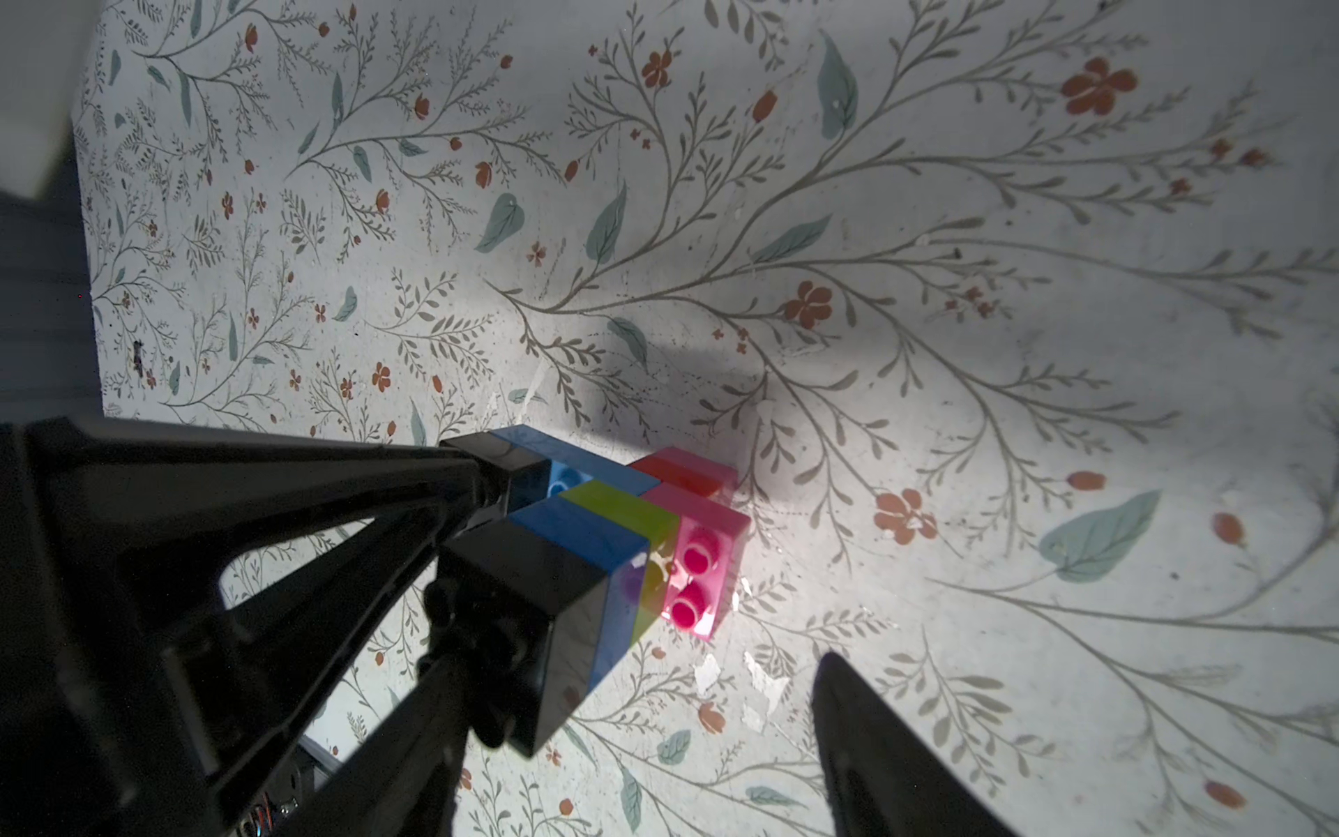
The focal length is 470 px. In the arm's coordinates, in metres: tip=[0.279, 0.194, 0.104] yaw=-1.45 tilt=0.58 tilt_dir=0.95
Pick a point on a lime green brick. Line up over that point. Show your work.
Lime green brick: at (617, 507)
Going straight down, the gripper lands at: (719, 588)
Offset right in the image ≈ -0.025 m
Offset up in the image ≈ 0.022 m
Image right, in the arm's axes = (cos(yaw), sin(yaw)) = (cos(-1.45), sin(-1.45)) = (0.121, -0.993)
Image up, in the arm's axes = (-sin(yaw), cos(yaw)) = (0.993, 0.121)
Move = offset right × image right + offset up × image up = -0.025 × (0.121, -0.993) + 0.022 × (0.993, 0.121) = (0.019, 0.027) m
Goal = tip + move = (0.279, 0.194) + (0.019, 0.027) = (0.298, 0.221) m
Distance to move = √(0.019² + 0.027²) = 0.033 m
Lined up before moving (within 0.02 m)? 0.033 ≥ 0.02, so no
